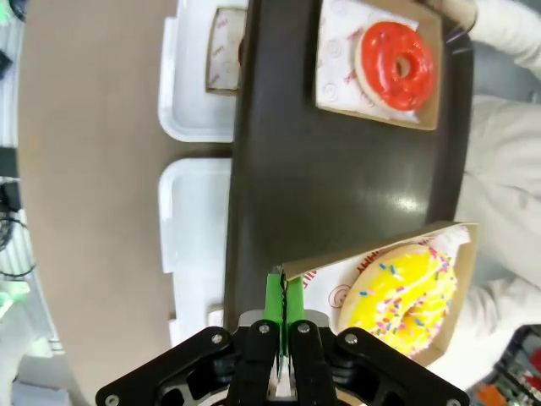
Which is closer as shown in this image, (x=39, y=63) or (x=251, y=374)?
(x=251, y=374)

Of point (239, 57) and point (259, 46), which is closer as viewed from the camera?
point (259, 46)

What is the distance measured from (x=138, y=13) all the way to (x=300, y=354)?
47.3cm

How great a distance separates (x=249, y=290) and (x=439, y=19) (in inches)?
14.26

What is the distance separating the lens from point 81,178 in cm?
40.4

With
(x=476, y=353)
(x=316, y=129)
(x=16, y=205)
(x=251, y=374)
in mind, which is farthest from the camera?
(x=476, y=353)

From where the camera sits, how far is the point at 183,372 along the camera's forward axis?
0.083 meters

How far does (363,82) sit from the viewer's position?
0.843 feet

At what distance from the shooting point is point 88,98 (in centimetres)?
37.3

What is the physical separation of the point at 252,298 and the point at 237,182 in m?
0.117

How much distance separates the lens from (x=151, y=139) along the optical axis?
0.423 metres

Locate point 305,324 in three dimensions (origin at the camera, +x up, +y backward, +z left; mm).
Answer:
(-41, -104, -12)

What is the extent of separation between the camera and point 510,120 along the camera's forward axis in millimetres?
459

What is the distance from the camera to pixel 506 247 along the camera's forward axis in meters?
0.482

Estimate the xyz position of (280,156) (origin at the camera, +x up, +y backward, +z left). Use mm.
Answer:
(47, -270, -8)

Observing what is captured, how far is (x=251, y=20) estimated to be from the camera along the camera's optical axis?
0.226 meters

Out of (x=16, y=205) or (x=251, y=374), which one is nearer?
(x=251, y=374)

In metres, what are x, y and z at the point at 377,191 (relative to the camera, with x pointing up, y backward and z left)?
(0.020, -0.314, -0.113)

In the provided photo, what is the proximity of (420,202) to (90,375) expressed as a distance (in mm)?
685

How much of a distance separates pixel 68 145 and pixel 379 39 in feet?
1.418

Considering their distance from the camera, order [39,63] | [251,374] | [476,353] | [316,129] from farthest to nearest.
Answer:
[476,353] → [39,63] → [316,129] → [251,374]

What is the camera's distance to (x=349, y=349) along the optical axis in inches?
3.55

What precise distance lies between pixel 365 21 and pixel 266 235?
0.228 meters
